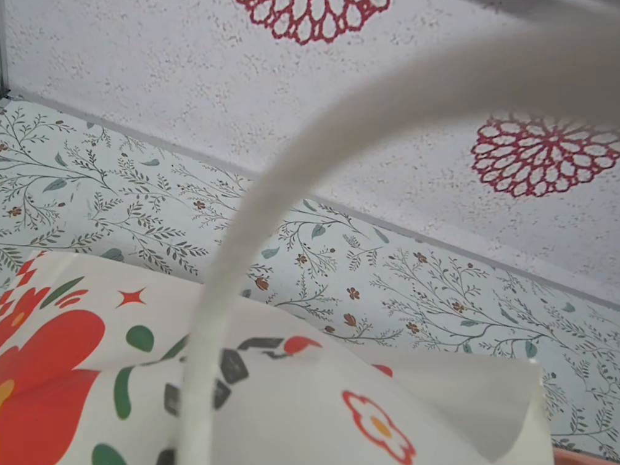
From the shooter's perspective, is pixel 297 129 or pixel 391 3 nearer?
pixel 391 3

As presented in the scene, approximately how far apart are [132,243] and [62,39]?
11.97 inches

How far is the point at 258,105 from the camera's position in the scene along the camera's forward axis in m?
0.576

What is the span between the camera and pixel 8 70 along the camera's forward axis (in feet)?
1.702

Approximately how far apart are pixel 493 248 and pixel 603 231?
0.128 meters

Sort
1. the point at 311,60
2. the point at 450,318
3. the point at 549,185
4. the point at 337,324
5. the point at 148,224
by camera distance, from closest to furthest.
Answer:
the point at 148,224, the point at 337,324, the point at 311,60, the point at 450,318, the point at 549,185

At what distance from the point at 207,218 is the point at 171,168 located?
0.093 m

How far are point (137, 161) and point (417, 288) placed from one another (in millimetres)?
396

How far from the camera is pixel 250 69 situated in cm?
54.7

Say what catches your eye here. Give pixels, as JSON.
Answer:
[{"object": "cord handle", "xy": [231, 279]}]

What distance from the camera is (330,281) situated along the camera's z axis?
1.745 feet

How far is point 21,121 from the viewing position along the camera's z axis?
0.471 metres

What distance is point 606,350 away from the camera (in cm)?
67.1

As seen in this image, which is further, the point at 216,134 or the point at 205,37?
the point at 216,134

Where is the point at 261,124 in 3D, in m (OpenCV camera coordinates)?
(-0.073, -0.144, 0.596)

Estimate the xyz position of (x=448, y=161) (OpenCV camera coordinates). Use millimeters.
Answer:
(175, -91, 646)

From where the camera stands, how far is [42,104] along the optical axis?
53.8 centimetres

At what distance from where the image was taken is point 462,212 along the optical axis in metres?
0.699
